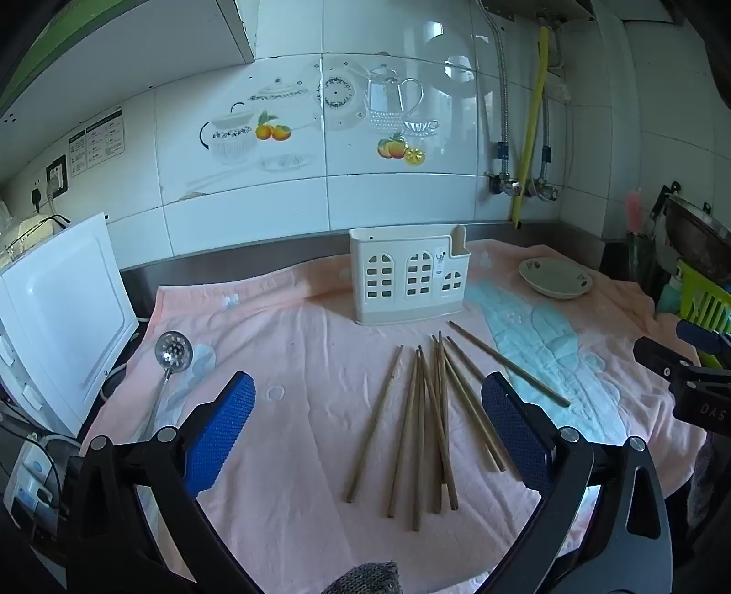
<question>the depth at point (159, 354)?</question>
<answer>33.3 centimeters.</answer>
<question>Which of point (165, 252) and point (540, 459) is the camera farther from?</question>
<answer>Point (165, 252).</answer>
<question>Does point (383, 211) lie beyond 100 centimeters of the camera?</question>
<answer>No.</answer>
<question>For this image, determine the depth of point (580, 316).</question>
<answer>43.4 centimeters.</answer>
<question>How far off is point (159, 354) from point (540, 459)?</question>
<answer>45.8 centimeters.</answer>
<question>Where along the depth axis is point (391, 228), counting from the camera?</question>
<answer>44.3 centimeters.</answer>
